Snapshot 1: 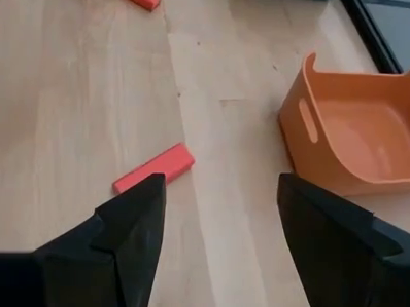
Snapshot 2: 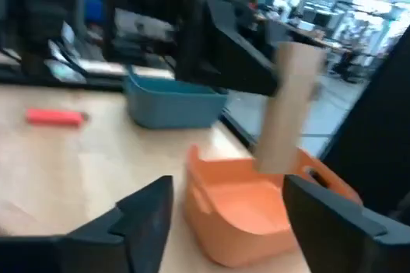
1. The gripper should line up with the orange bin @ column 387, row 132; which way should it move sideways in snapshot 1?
right
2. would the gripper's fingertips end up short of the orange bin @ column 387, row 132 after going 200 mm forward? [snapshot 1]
yep
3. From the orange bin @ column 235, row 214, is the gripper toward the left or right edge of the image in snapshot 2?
left
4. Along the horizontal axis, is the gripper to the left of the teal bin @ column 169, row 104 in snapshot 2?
nope
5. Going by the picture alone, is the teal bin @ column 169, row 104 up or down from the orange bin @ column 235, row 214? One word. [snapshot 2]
up
